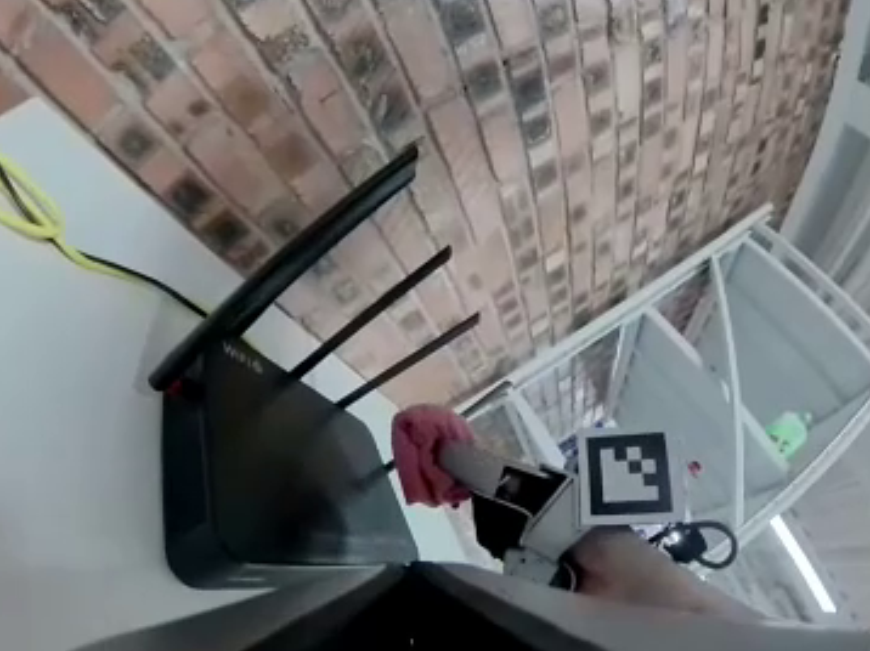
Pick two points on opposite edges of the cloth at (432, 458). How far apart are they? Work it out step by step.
Physical size ≈ 9.0 cm
Opposite edges: (432, 404), (432, 506)
Size in pixels = 506 − 404 = 102 px
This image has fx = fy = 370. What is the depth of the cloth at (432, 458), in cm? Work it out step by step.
Depth = focal length × physical size / size in pixels = 370 × 9.0 / 102 = 32.6 cm
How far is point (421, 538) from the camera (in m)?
0.54
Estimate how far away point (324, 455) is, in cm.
30.7
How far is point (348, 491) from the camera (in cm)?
30.6
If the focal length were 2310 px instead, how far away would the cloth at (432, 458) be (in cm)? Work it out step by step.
Depth = focal length × physical size / size in pixels = 2310 × 9.0 / 102 = 203.8 cm
